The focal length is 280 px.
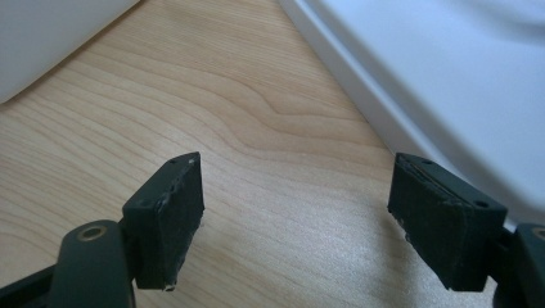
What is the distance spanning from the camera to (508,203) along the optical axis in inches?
3.48

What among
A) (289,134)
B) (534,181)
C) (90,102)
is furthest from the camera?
(90,102)

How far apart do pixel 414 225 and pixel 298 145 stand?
6.6 centimetres

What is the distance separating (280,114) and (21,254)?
0.133 metres

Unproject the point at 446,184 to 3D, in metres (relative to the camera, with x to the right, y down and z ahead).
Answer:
(0.045, 0.008, 0.072)

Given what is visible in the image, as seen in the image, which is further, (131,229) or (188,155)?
(188,155)

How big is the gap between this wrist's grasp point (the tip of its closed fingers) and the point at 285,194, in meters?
0.015

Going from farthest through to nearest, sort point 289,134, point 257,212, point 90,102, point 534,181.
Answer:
point 90,102
point 289,134
point 257,212
point 534,181

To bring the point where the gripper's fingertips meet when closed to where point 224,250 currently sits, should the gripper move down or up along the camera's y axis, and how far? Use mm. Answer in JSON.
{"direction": "down", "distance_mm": 33}

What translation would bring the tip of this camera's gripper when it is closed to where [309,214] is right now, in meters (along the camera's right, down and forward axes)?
(0.007, 0.019, 0.003)

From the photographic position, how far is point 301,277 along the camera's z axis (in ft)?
0.339

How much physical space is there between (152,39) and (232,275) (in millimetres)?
172

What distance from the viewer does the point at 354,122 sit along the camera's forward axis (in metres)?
0.138

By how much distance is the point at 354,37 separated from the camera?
135mm

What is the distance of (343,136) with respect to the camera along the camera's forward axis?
13.5 cm

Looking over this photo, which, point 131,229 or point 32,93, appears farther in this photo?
point 32,93

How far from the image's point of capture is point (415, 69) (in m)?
0.115

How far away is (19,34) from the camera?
162 mm

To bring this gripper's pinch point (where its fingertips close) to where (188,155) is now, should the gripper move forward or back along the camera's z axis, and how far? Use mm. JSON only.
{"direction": "back", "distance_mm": 20}

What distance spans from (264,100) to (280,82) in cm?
1.6

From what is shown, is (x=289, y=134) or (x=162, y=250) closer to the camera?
(x=162, y=250)

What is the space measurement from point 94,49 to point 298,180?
17.9 centimetres

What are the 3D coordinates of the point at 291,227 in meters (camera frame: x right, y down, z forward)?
(0.008, 0.030, 0.114)

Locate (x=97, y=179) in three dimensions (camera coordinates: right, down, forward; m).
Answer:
(-0.086, 0.013, 0.137)

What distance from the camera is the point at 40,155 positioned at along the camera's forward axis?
0.490 ft

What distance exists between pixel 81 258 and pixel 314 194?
8.6cm

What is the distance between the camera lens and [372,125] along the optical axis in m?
0.135
